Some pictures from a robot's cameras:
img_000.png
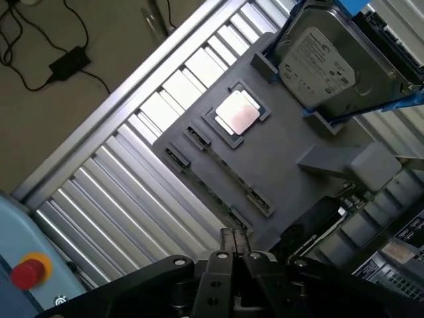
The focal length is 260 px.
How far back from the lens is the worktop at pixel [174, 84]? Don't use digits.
Thirty-three centimetres.

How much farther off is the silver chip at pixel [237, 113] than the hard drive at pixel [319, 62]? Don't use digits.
Eight centimetres.

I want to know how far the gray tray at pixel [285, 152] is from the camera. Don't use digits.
Thirty-two centimetres.

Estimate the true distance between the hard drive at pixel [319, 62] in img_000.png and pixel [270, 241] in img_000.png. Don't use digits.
Twenty centimetres.

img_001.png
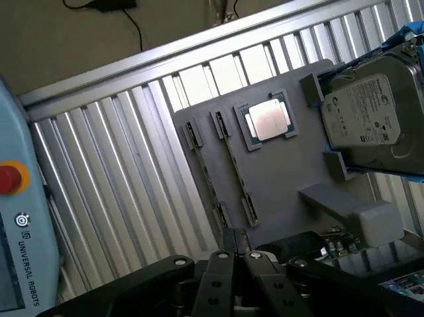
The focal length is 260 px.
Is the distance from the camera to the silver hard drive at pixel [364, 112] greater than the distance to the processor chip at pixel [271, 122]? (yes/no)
No.

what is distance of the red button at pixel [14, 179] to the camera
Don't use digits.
Twenty-seven centimetres.

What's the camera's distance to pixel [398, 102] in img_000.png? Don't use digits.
Nineteen centimetres.

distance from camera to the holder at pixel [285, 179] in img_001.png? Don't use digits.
Thirty-three centimetres.

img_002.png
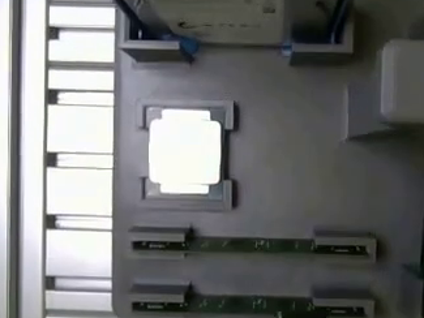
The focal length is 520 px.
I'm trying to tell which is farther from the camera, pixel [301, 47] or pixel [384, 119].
Pixel [301, 47].

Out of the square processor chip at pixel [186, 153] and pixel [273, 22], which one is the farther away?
The square processor chip at pixel [186, 153].

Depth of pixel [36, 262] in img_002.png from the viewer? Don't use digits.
Thirty-four centimetres.

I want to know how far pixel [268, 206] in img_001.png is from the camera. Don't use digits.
Thirty-three centimetres.

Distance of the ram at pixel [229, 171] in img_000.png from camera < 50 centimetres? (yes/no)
Yes.

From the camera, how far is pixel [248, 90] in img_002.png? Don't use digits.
Thirty-two centimetres.

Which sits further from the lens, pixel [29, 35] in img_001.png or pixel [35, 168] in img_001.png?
Pixel [29, 35] in img_001.png.

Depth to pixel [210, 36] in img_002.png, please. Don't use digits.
Twenty-nine centimetres.

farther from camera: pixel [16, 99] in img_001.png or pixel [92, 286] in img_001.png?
Pixel [92, 286] in img_001.png.

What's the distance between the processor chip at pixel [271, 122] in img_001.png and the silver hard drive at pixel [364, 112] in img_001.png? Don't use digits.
Ten centimetres.

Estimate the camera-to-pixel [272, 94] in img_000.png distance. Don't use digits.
Thirty-two centimetres.

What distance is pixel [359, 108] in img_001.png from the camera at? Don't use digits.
Twenty-four centimetres.

